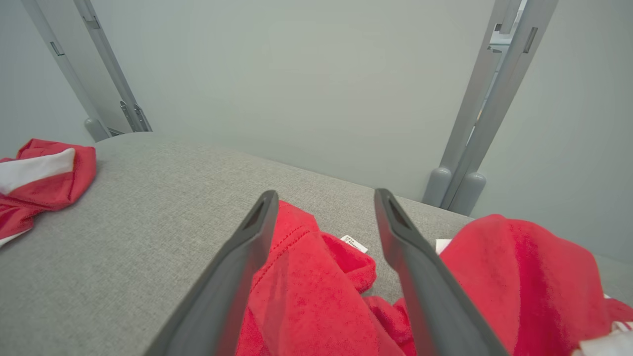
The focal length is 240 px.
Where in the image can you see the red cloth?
[316, 286]

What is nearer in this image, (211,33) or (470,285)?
(470,285)

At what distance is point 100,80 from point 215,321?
3.283 ft

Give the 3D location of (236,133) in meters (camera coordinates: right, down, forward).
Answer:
(-0.231, -0.126, 0.706)

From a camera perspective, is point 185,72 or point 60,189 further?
point 185,72

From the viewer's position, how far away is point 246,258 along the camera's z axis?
0.076m

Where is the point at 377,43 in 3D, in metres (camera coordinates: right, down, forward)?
(0.106, -0.234, 0.423)

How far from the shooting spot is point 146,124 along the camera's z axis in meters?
0.868

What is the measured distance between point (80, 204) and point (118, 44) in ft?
2.234

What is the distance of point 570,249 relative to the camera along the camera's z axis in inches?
5.96

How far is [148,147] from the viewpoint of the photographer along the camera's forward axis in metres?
0.377

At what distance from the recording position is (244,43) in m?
0.527

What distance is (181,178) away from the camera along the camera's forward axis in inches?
11.74

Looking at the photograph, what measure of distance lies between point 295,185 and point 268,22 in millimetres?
373

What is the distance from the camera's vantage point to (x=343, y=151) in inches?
23.03

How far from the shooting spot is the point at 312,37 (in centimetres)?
46.2

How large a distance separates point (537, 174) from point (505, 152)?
74 mm

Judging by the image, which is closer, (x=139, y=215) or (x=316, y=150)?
(x=139, y=215)

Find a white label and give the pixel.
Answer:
(353, 243)
